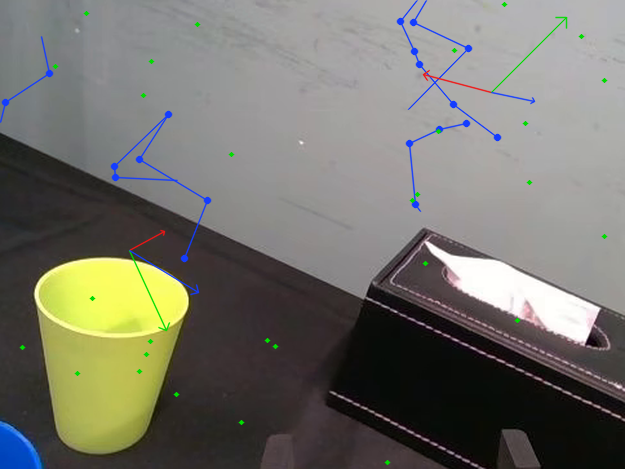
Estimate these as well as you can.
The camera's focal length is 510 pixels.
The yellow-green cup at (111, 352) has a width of 5.6 cm.
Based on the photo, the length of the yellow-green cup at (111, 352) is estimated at 9.6 cm.
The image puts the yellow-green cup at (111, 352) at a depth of 21.1 cm.
